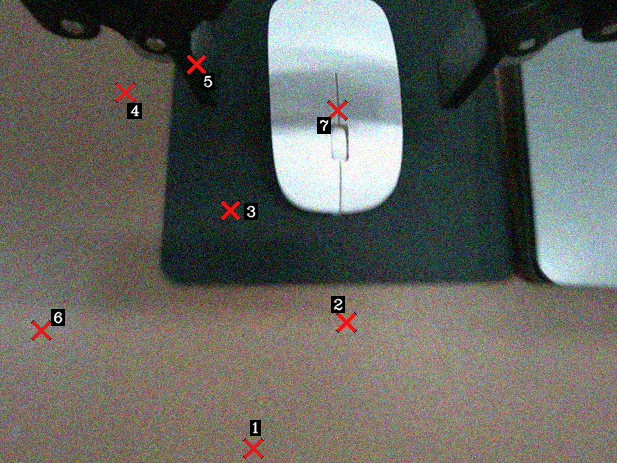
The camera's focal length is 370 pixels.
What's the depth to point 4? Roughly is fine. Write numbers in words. Eighteen centimetres
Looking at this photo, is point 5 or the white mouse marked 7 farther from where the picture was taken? The white mouse marked 7
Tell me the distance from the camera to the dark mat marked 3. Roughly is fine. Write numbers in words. Seventeen centimetres
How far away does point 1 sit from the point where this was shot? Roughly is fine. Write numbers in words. Fifteen centimetres
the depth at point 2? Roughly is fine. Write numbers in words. Sixteen centimetres
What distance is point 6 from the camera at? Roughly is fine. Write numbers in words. Sixteen centimetres
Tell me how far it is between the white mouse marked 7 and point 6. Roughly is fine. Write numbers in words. Sixteen centimetres
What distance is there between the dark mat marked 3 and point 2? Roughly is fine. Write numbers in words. Seven centimetres
